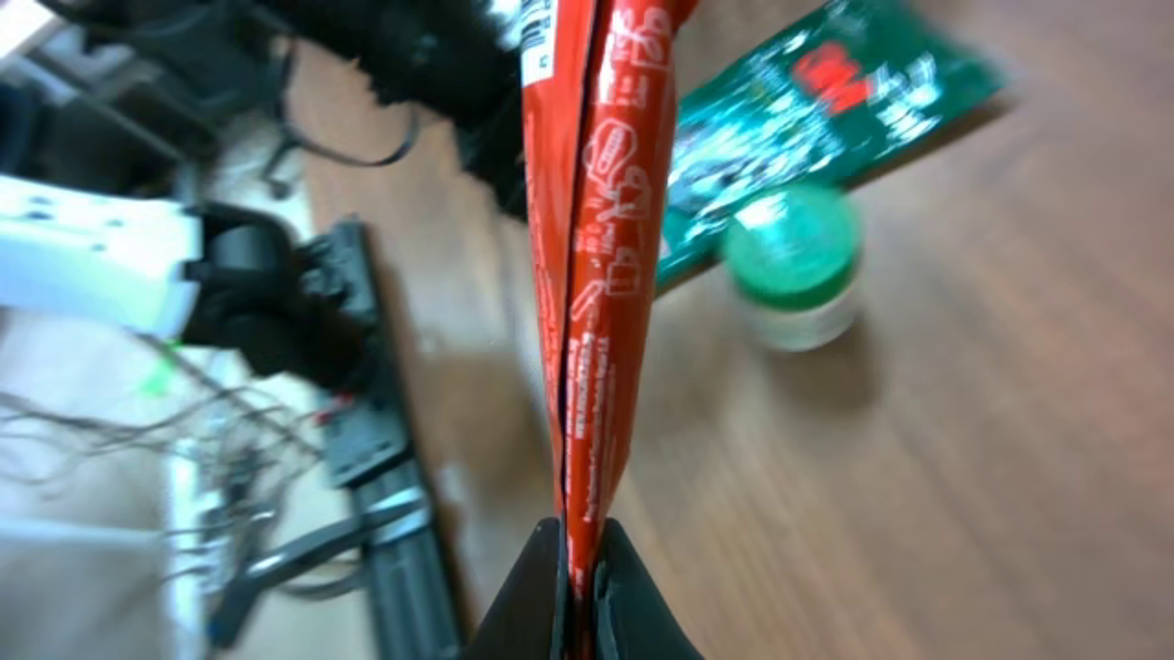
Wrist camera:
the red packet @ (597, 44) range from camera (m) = 0.077
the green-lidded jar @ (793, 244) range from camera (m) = 0.294
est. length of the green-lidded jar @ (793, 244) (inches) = 3.7
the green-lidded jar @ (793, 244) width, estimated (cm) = 6.1
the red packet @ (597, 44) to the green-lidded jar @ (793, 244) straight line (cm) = 24.0
